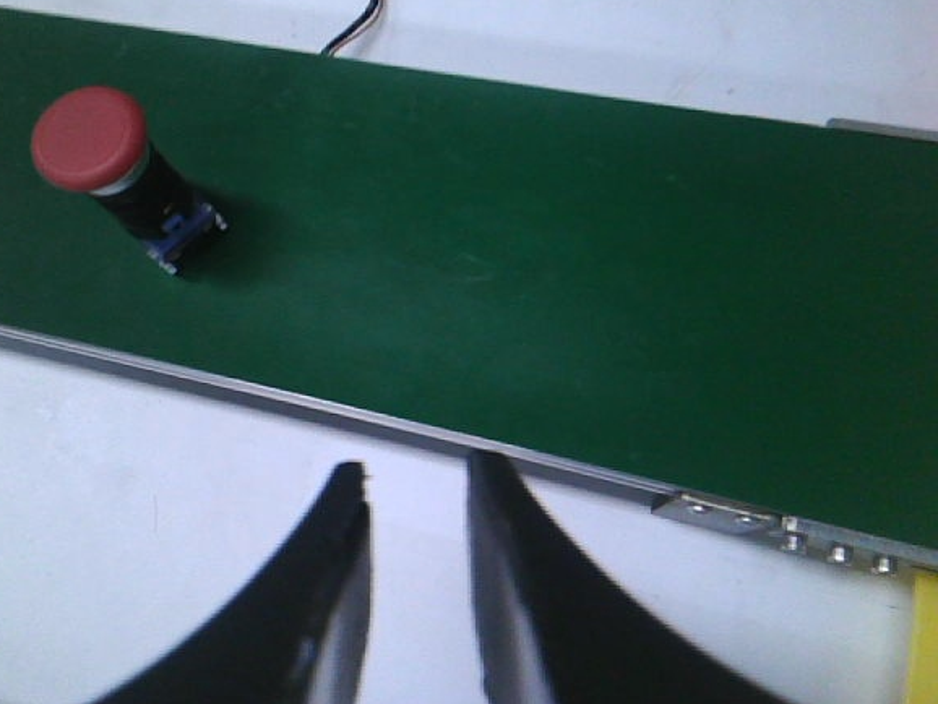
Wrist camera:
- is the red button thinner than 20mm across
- No
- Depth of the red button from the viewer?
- Approximately 238mm
